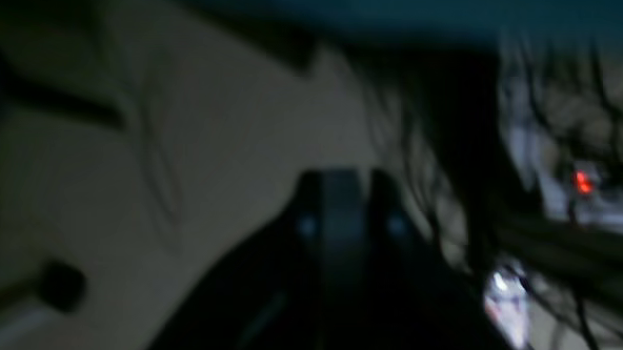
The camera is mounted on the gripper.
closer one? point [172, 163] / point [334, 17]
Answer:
point [334, 17]
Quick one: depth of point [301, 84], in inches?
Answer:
30.8 inches
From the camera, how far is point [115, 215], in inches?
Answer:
30.2 inches
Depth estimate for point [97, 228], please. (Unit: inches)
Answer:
30.2 inches
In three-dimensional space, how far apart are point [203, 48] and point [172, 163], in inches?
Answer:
6.1 inches
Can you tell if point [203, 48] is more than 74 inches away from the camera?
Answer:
nope
